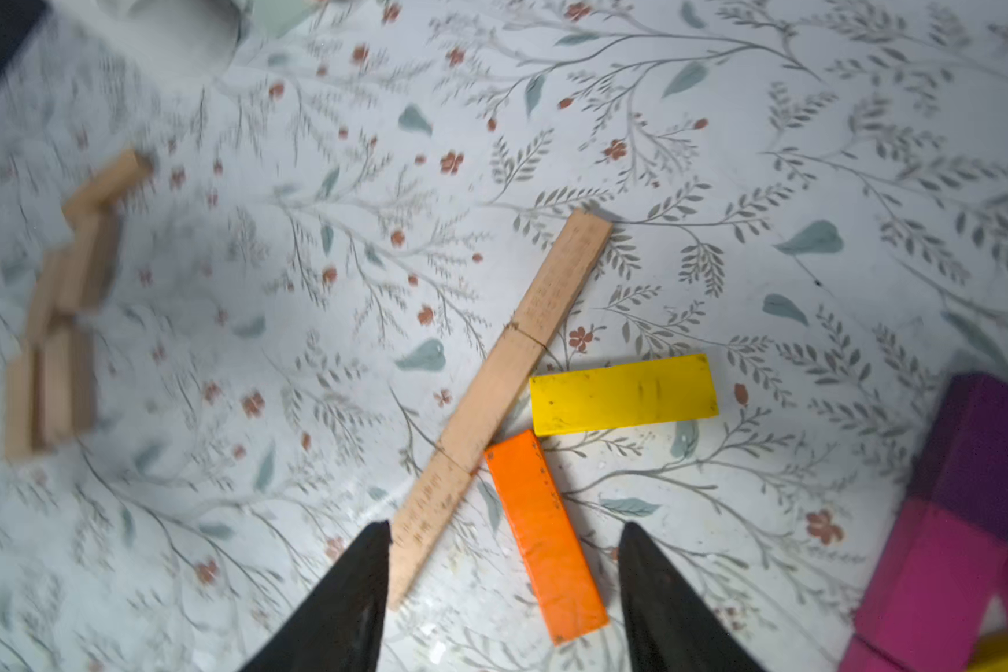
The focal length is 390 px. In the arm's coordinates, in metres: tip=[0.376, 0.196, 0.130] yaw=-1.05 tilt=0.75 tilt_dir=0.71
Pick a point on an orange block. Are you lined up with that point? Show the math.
Orange block: at (543, 534)
Going straight down, the gripper lands at: (546, 490)
Error right in the image: about -0.003 m
Error up in the image: about -0.019 m
Image right, in the arm's axes = (cos(yaw), sin(yaw)) = (cos(-1.05), sin(-1.05)) = (0.498, -0.867)
Image up, in the arm's axes = (-sin(yaw), cos(yaw)) = (0.867, 0.498)
Move = error right * image right + error up * image up = -0.003 * (0.498, -0.867) + (-0.019) * (0.867, 0.498) = (-0.018, -0.007) m
New position = tip + move = (0.376, 0.196) + (-0.018, -0.007) = (0.358, 0.189) m
Length of the move = sqrt((-0.018)^2 + (-0.007)^2) = 0.019 m
Lined up (within 0.02 m)? 0.019 < 0.02, so yes
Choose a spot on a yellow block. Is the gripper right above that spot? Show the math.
Yellow block: at (623, 394)
Going straight down, the gripper lands at: (546, 490)
Error right in the image: about 0.041 m
Error up in the image: about 0.045 m
Image right, in the arm's axes = (cos(yaw), sin(yaw)) = (cos(-1.05), sin(-1.05)) = (0.498, -0.867)
Image up, in the arm's axes = (-sin(yaw), cos(yaw)) = (0.867, 0.498)
Move = error right * image right + error up * image up = 0.041 * (0.498, -0.867) + 0.045 * (0.867, 0.498) = (0.059, -0.013) m
New position = tip + move = (0.376, 0.196) + (0.059, -0.013) = (0.435, 0.183) m
Length of the move = sqrt(0.059^2 + (-0.013)^2) = 0.060 m
Lined up (within 0.02 m)? 0.060 >= 0.02, so no
